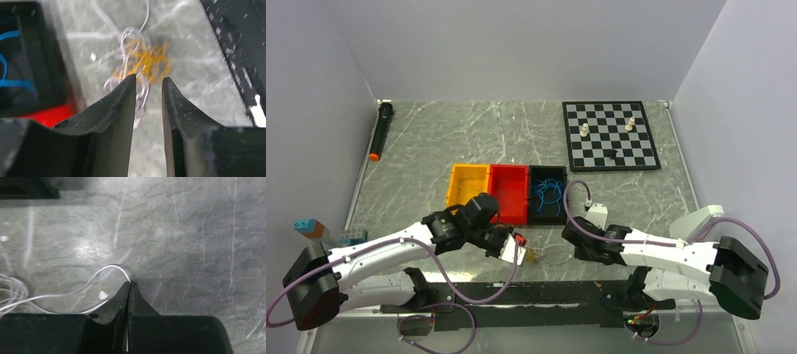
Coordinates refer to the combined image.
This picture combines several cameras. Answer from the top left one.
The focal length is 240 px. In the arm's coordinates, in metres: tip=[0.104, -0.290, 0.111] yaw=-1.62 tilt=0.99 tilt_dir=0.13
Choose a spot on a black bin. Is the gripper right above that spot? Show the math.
Black bin: pixel (47, 59)
Going straight down, the gripper lands at: (179, 79)
Gap right in the image ~ -0.134 m
Gap up in the image ~ 0.019 m
Image right, in the arm's axes = (cos(yaw), sin(yaw)) = (cos(-1.62), sin(-1.62)) = (-0.049, -0.999)
Image up, in the arm's axes = (-sin(yaw), cos(yaw)) = (0.999, -0.049)
Move = gap right * image right + gap up * image up = -0.134 * (-0.049, -0.999) + 0.019 * (0.999, -0.049) = (0.026, 0.133) m
Target = tip + move = (0.104, -0.290) + (0.026, 0.133) = (0.130, -0.157) m
Distance to move = sqrt(0.026**2 + 0.133**2) = 0.136 m
Lined up (within 0.02 m)? 0.136 >= 0.02, so no
